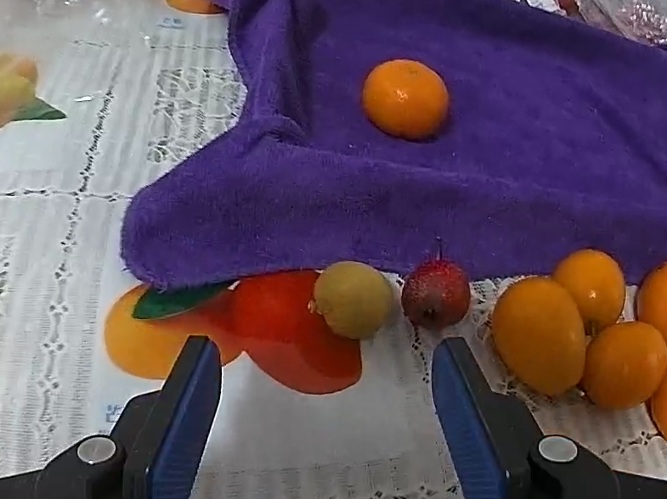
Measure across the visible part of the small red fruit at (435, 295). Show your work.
Actual span ≈ 2.5 cm
Edges: (403, 310), (468, 280)
Span in the image = √((468 − 403)² + (310 − 280)²) = 72 px
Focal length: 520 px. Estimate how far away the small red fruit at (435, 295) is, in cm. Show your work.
Depth = focal length × actual span / span in the image = 520 × 2.5 / 72 = 18.1 cm
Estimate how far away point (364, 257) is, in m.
0.188
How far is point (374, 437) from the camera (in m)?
0.148
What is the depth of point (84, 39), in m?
0.267
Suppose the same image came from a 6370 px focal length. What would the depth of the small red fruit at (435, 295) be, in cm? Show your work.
Depth = focal length × actual span / span in the image = 6370 × 2.5 / 72 = 221.2 cm
